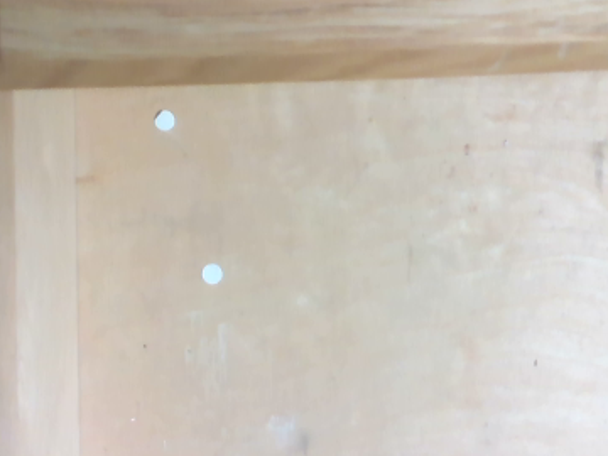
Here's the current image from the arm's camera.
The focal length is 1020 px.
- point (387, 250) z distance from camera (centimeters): 38.2
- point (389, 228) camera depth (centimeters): 38.3
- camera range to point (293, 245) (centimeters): 38.1
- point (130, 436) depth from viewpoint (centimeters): 37.3
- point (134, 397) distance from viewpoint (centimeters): 37.4
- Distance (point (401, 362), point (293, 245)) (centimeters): 5.9
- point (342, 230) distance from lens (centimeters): 38.2
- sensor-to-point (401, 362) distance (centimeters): 37.8
